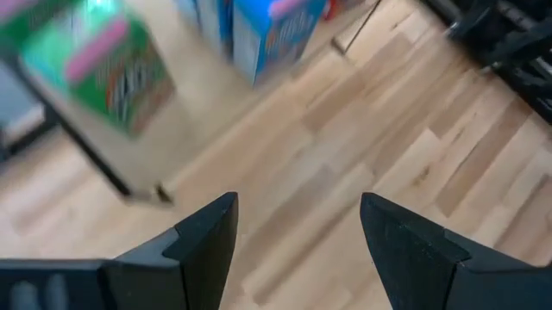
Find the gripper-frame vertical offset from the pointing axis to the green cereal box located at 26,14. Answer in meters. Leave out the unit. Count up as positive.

0.083

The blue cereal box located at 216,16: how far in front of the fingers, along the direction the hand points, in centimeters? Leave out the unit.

18.7

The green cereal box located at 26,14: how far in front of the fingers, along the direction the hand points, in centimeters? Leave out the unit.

11.5

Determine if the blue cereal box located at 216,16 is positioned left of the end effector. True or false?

true

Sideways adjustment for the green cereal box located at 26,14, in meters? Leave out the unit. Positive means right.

-0.183

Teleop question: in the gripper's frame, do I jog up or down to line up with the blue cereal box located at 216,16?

up

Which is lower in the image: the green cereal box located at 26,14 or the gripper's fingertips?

the gripper's fingertips

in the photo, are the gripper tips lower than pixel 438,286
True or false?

false

